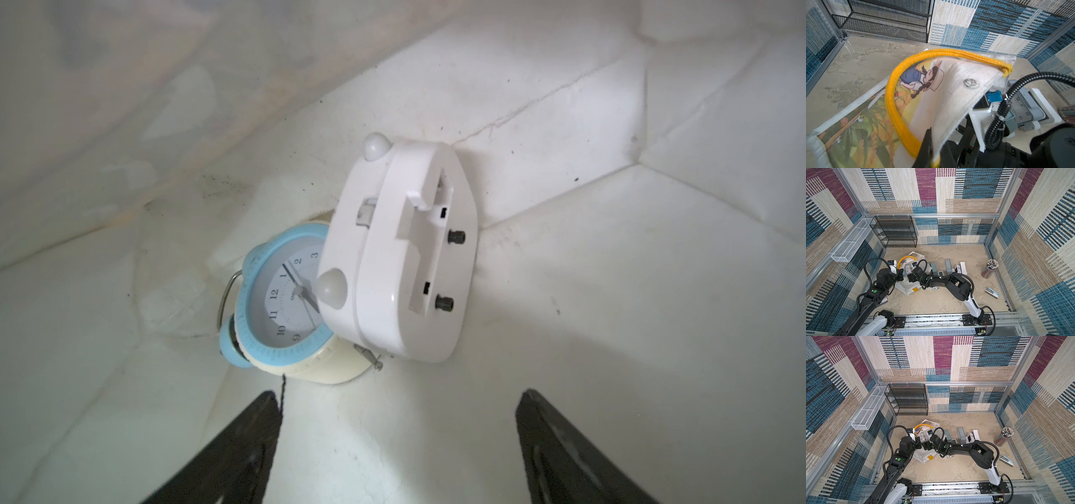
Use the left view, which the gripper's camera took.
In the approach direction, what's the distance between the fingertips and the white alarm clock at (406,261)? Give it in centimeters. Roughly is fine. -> 3 cm from the fingertips.
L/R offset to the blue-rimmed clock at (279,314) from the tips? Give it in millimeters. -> Maybe 64 mm to the left.
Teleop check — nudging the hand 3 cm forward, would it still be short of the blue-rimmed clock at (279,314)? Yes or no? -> yes
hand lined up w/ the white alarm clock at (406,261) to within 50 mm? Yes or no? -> yes
